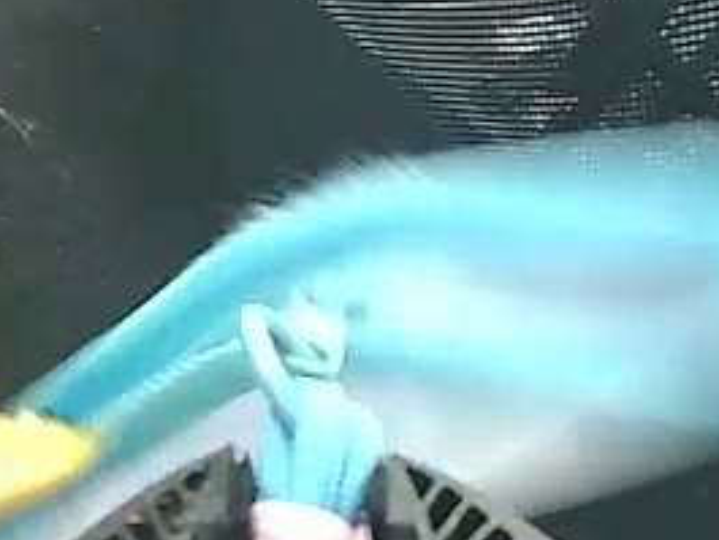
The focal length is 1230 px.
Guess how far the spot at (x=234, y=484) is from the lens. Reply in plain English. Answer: From the lens, the spot at (x=234, y=484) is about 125 millimeters away.
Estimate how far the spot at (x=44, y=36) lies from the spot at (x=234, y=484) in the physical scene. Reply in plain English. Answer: As the crow flies, the spot at (x=234, y=484) to the spot at (x=44, y=36) is 396 millimeters.
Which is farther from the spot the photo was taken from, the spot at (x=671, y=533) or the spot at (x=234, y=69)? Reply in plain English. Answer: Of the spot at (x=671, y=533) and the spot at (x=234, y=69), the one sitting further away is the spot at (x=234, y=69).
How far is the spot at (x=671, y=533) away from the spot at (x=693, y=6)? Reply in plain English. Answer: The segment joining the spot at (x=671, y=533) and the spot at (x=693, y=6) has a length of 197 millimeters.
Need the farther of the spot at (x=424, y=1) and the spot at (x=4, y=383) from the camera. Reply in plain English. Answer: From the camera's viewpoint, the farther of the spot at (x=424, y=1) and the spot at (x=4, y=383) is the spot at (x=424, y=1).
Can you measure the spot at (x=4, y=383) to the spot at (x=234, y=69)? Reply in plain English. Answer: The straight-line distance between the spot at (x=4, y=383) and the spot at (x=234, y=69) is 201 millimeters.
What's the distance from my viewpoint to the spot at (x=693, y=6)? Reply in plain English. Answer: Looking through the camera, the spot at (x=693, y=6) is about 459 millimeters away.
